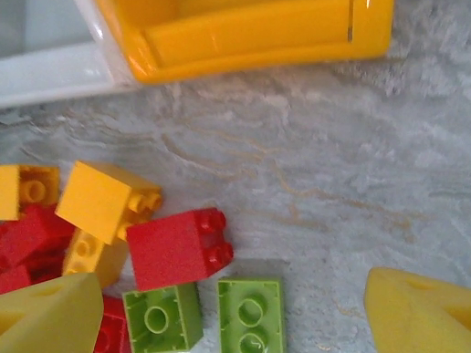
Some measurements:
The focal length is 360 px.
Against the white bin at (15, 45) as a reference, what is the depth of the red plastic brick at (180, 248) relative to the camera? Answer farther or closer.
Answer: closer
From the viewpoint of the camera, is the glossy orange bin at (193, 4) to the right or left of the white bin at (15, 45)?
Answer: right
Based on the image, should the gripper go right or left to steer clear of the red plastic brick at (180, 248)?
Answer: right
Answer down or up: on screen, which way is the glossy orange bin at (193, 4) from the red plastic brick at (180, 248)?
Answer: up
For the gripper to back away from the white bin at (15, 45), is the correct image-space direction up or down?
Answer: down
